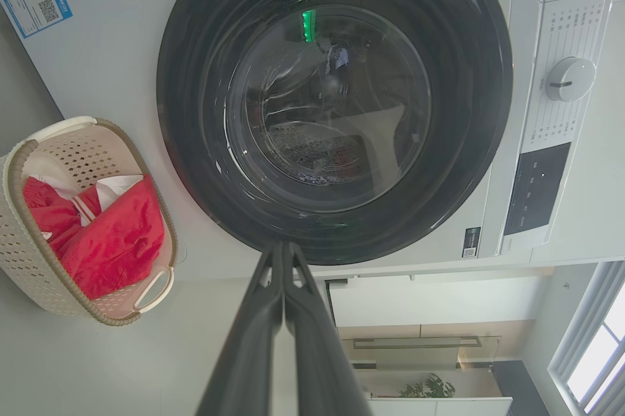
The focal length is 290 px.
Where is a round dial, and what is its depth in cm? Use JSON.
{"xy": [568, 79], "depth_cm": 32.1}
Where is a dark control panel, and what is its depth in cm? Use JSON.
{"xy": [538, 187], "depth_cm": 41.4}
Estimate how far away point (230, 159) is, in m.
0.463
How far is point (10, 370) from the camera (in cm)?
37.7
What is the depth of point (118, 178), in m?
0.445
